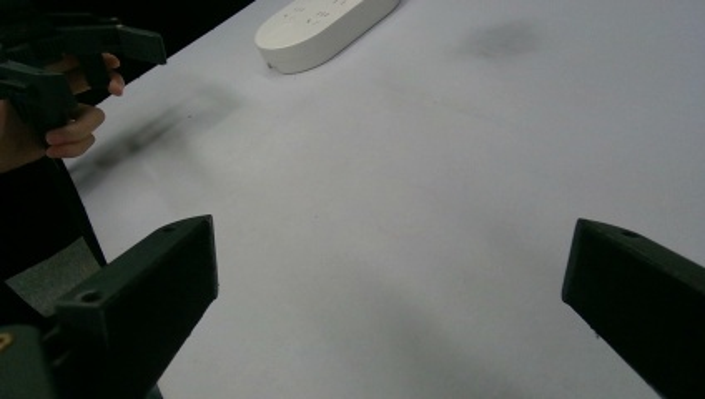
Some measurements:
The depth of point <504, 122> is 24 cm.
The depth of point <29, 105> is 23 cm.
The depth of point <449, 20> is 34 cm.
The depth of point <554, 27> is 28 cm.
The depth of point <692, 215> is 17 cm.
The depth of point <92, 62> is 31 cm.
